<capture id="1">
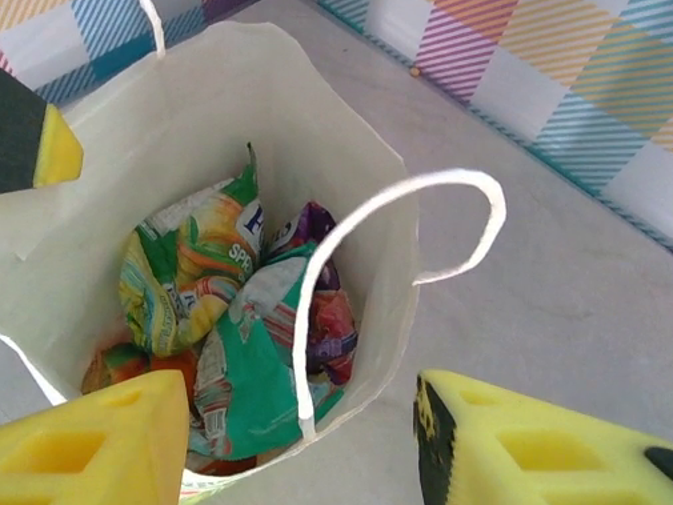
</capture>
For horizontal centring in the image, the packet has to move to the right.
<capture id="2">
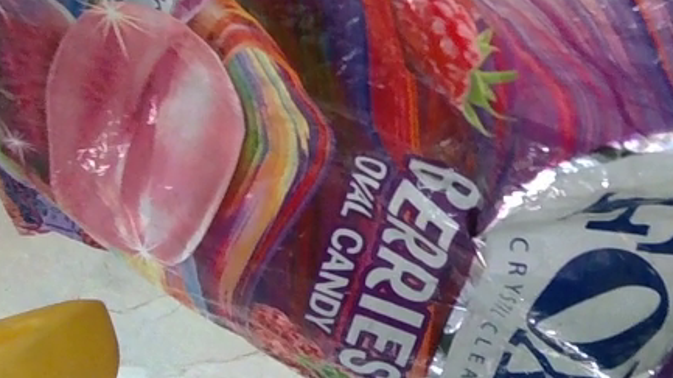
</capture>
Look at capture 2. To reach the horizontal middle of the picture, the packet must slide left.
